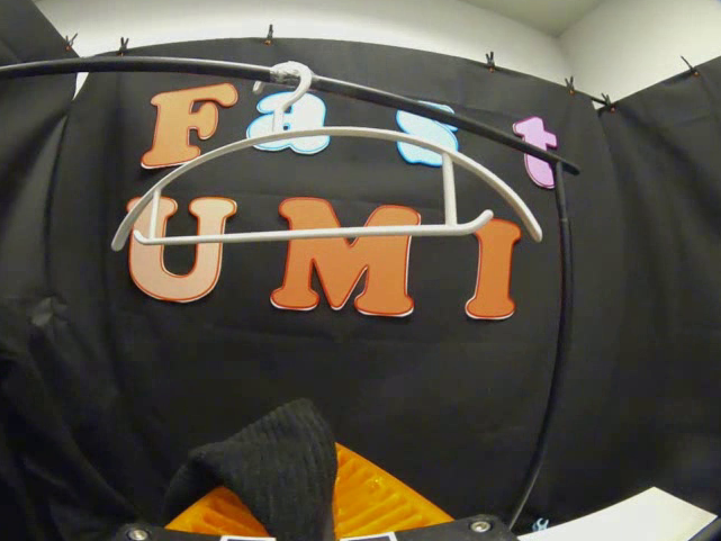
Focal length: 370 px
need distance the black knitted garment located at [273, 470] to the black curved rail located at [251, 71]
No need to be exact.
Just about 15 inches.
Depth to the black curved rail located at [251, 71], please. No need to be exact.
It's 12 inches away.
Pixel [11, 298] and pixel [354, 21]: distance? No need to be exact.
About 77 inches.
